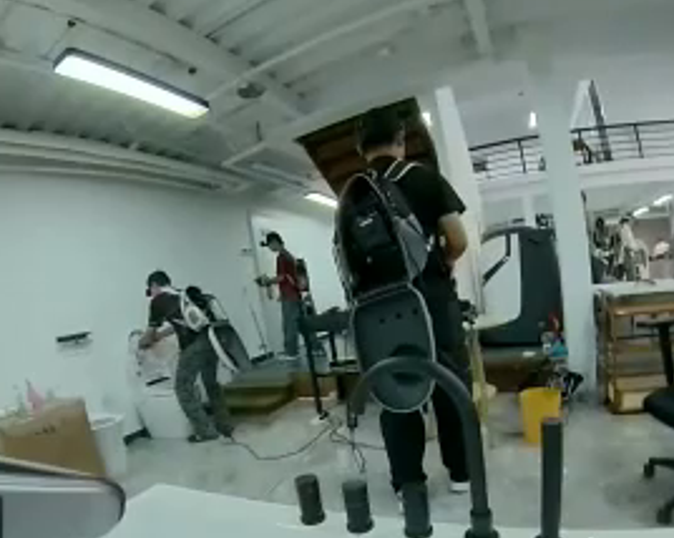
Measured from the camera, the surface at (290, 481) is 1.847 metres away.
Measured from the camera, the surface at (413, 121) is 3.753 metres away.
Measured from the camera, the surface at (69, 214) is 2.922 metres away.
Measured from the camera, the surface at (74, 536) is 0.110 metres away.
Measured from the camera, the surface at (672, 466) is 1.119 metres away.
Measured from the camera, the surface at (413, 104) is 3.583 metres away.
